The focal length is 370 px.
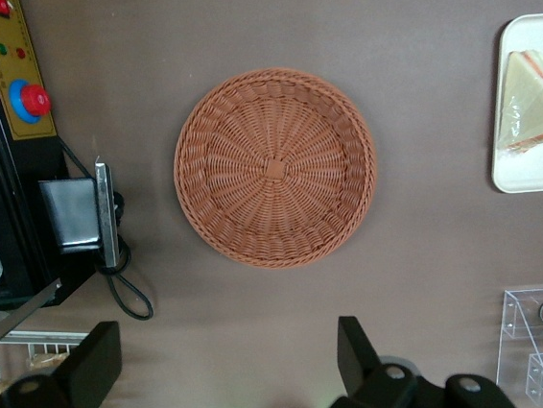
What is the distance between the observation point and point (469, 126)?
573 mm

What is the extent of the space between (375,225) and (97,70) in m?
0.499

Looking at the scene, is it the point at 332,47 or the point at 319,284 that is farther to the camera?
the point at 319,284

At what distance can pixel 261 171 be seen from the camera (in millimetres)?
584

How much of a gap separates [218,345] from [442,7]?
0.662 m

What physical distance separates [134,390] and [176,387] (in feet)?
0.256

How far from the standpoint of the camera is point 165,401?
71.0 cm

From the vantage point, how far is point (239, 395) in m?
0.704

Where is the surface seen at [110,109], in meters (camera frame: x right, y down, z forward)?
(-0.248, -0.146, 0.578)

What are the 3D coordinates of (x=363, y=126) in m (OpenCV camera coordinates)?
(0.129, -0.110, 0.519)

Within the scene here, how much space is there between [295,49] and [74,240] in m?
0.434

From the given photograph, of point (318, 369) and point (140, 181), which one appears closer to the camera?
point (140, 181)

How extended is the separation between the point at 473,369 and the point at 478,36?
1.901 ft

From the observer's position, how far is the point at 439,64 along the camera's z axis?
55.1cm

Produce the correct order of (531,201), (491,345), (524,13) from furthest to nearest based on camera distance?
(491,345)
(531,201)
(524,13)

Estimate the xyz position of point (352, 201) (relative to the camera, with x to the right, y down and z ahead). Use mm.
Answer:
(124, -5, 565)

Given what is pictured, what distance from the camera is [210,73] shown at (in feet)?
1.840

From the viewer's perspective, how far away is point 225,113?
21.83 inches

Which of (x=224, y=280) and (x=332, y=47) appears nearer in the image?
(x=332, y=47)

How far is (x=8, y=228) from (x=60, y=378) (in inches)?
17.67

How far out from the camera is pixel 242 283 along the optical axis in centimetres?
64.7

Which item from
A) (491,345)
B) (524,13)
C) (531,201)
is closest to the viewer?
(524,13)

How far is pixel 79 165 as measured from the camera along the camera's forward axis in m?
0.595
